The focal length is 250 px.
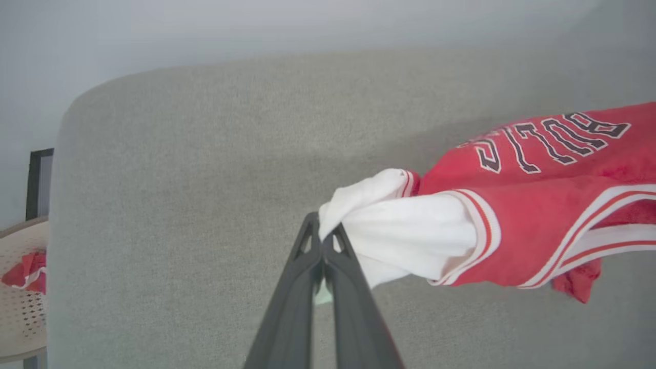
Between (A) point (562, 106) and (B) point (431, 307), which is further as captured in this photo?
(A) point (562, 106)

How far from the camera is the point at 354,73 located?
359mm

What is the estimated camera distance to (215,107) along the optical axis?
332 millimetres

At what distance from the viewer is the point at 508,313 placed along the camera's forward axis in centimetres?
28.7

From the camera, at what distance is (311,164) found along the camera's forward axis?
0.311m

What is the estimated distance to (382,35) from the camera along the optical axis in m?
0.465

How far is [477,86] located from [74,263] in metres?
0.572

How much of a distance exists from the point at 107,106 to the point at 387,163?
1.265 ft

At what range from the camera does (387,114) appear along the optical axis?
33.8 centimetres

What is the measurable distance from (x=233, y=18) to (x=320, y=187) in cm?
29.1

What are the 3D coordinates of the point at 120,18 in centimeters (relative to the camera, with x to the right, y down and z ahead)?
(-28.4, -21.7, 32.9)

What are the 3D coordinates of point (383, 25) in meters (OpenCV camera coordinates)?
(0.100, -0.269, 0.444)

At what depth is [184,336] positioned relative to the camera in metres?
0.257

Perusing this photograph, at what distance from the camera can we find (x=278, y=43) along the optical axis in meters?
0.430

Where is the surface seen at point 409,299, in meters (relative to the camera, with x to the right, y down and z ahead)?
(0.092, 0.139, 0.281)

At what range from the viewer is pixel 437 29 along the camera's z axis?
1.574 feet

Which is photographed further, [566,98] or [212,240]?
[566,98]

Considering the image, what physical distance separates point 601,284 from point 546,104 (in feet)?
0.842

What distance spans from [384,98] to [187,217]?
0.956 ft

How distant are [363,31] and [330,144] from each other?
26.1 centimetres

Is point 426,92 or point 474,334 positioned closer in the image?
point 474,334
